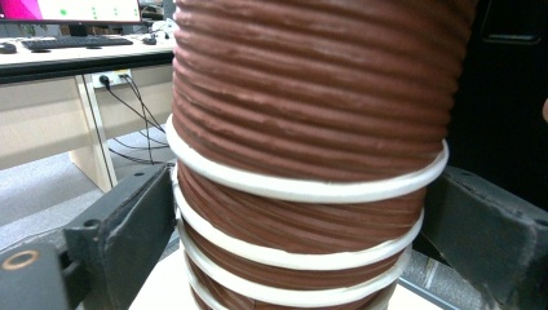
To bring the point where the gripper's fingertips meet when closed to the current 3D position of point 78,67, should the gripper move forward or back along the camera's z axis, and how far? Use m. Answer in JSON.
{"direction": "forward", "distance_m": 0.663}

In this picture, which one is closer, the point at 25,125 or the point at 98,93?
the point at 25,125

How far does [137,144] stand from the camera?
190.7 centimetres

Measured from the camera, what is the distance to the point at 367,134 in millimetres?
60

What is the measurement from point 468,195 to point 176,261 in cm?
39.6

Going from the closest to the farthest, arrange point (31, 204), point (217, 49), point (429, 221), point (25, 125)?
point (217, 49) → point (429, 221) → point (25, 125) → point (31, 204)

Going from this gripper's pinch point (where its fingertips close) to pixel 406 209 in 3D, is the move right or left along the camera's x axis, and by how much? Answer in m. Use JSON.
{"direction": "right", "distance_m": 0.021}

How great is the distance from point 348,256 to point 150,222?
5.4 cm

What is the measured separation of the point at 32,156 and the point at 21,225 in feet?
1.247

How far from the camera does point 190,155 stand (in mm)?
62

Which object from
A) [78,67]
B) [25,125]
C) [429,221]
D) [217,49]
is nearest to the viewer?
[217,49]

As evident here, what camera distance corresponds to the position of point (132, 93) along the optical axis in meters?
1.368

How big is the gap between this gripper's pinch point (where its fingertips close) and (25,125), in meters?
1.430

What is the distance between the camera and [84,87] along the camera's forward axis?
1.201 metres

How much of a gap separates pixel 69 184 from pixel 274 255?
191.8 cm

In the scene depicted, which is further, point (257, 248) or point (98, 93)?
point (98, 93)

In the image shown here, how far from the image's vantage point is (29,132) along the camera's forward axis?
44.74 inches

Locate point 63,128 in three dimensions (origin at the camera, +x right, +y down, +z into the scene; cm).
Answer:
(-92.3, -11.8, 122.3)

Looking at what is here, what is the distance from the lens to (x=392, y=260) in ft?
0.233

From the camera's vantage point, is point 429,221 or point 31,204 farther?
point 31,204

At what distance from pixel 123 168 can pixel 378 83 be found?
6.108ft

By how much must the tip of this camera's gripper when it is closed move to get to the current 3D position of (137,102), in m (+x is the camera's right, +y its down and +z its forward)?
(-0.694, -0.272, 1.290)

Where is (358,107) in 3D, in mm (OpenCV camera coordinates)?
(15, -9, 51)

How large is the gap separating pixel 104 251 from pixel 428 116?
7.9cm

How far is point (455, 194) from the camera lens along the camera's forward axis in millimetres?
76

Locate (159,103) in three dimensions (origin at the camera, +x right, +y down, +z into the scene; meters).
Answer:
(-0.611, -0.275, 1.496)

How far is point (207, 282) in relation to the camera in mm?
77
